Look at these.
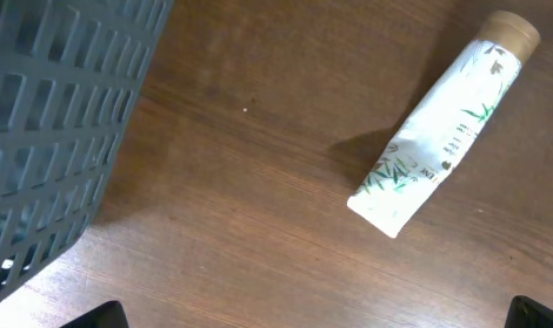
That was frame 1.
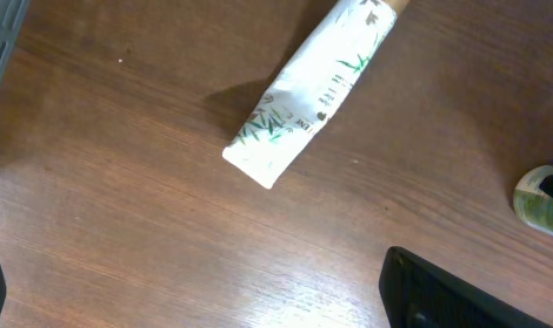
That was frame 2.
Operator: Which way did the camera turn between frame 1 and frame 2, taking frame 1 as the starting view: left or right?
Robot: right
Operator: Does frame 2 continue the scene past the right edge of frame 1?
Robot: yes
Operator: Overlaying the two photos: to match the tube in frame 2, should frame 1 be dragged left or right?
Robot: left
